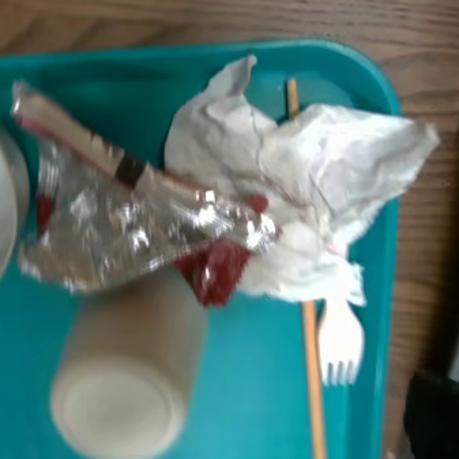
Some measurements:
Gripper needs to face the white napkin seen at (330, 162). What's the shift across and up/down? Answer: 6.1 centimetres right / 1.0 centimetres up.
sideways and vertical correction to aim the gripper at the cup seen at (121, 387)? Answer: 3.0 centimetres left / 6.2 centimetres down.
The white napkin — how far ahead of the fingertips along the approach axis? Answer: 12.6 centimetres.
